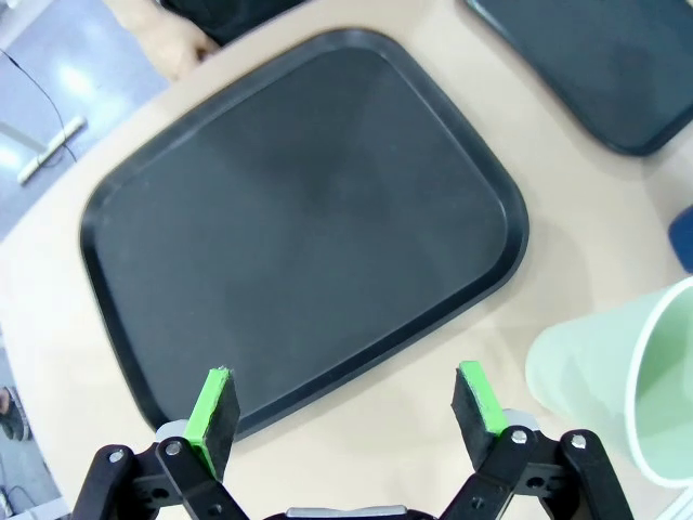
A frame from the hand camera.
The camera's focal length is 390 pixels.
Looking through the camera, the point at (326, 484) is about 26.6 cm away.
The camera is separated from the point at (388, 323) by 27.8 cm.
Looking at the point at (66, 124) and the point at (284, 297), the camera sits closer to the point at (284, 297).
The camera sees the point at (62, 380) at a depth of 30.8 cm.
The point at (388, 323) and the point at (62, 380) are 32.3 cm apart.
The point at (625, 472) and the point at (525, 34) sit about 40.7 cm from each other.
